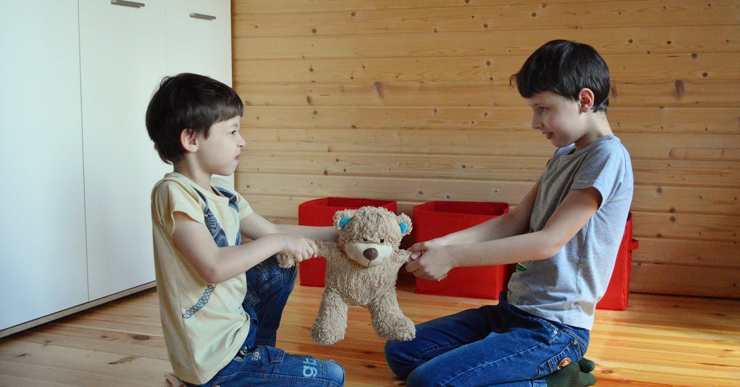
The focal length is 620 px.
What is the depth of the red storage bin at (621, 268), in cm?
219.9
